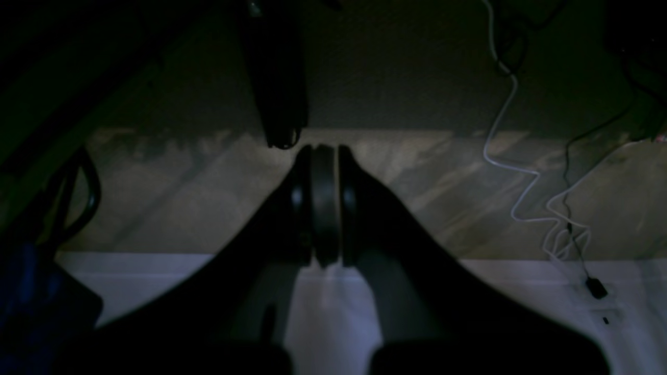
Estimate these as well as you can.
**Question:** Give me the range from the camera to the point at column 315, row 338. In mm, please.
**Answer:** 1095

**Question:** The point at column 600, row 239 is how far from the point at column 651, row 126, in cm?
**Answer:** 55.1

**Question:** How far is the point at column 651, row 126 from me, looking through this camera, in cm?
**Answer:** 74.8

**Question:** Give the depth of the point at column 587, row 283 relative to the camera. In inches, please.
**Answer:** 47.5

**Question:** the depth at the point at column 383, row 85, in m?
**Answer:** 0.651

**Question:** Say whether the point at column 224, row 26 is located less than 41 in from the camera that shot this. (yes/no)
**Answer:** Yes

